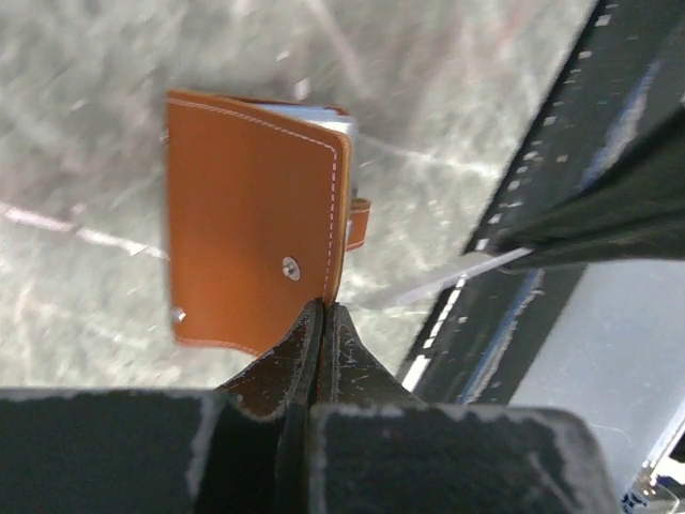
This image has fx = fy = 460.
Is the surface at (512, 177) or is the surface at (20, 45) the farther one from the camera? I'd go with the surface at (512, 177).
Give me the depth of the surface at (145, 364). It's 205 mm away.
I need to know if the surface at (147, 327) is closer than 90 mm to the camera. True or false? false
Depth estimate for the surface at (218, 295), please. Approximately 184 mm.
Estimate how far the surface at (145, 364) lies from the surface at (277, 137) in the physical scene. About 125 mm, straight-line.
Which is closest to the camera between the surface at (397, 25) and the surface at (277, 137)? Should be the surface at (277, 137).
